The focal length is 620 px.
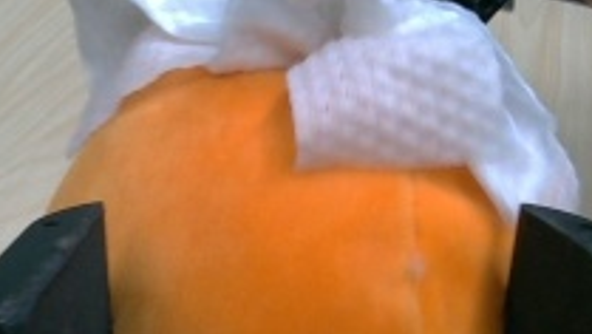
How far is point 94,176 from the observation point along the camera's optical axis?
106 mm

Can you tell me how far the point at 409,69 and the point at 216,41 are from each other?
0.114ft

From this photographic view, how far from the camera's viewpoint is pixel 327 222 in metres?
0.100

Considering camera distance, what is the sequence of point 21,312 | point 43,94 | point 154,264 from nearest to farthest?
point 21,312
point 154,264
point 43,94

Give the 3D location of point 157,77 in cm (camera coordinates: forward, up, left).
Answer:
(11.0, 1.6, 2.5)

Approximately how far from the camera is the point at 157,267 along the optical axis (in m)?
0.090

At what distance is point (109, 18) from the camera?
12.0cm

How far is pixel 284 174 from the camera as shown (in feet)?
0.345

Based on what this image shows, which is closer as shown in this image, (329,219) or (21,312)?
(21,312)

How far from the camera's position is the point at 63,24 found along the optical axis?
327 millimetres

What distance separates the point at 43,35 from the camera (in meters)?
0.316

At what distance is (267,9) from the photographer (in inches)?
4.47

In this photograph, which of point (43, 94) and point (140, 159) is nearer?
point (140, 159)

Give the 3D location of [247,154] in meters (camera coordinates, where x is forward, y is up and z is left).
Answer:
(0.108, 0.002, 0.009)

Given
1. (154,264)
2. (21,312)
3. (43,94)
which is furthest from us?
(43,94)

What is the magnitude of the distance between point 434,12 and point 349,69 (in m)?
0.019

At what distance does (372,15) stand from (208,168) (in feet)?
0.128

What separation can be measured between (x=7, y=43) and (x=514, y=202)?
0.279 m

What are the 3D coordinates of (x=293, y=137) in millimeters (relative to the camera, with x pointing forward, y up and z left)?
(108, 5, 1)

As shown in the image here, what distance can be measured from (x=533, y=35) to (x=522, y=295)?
0.330 metres

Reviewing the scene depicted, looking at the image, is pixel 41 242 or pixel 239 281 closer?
pixel 41 242

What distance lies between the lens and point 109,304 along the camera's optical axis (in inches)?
3.56

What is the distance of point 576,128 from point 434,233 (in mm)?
243
